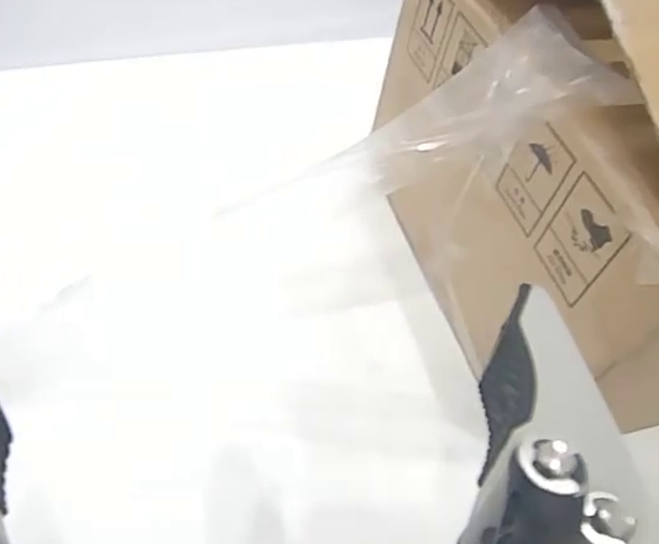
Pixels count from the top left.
> Which is the far one, the spot at pixel 587,301 or the spot at pixel 36,318?
[A] the spot at pixel 36,318 [B] the spot at pixel 587,301
[A]
> Estimate the distance that separates the spot at pixel 130,155 and the spot at pixel 559,470.
[A] 0.184 metres [B] 0.403 metres [C] 1.938 metres [D] 0.884 metres
[B]
> depth from camera for the spot at pixel 130,155
[A] 0.431 metres [B] 0.208 metres
[A]
> Depth to the spot at pixel 15,517, please.
[A] 0.493 metres [B] 0.271 metres [C] 0.149 metres [D] 0.896 metres
[B]
